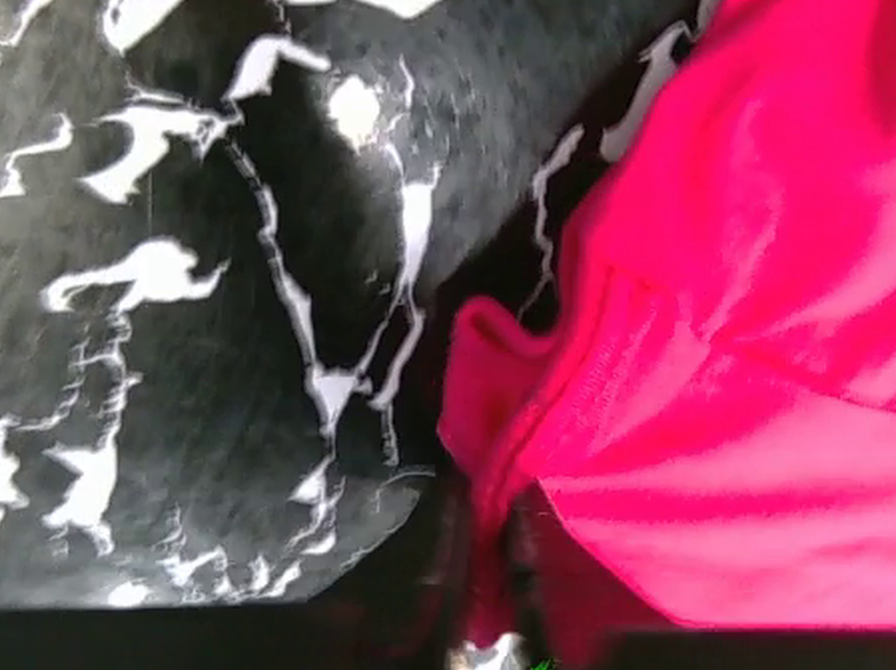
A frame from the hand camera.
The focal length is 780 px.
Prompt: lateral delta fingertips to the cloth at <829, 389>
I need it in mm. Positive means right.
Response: 69

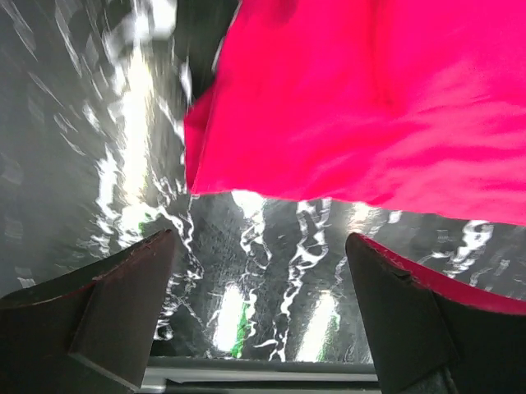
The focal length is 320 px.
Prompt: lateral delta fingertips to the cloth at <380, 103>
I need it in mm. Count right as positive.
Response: 79

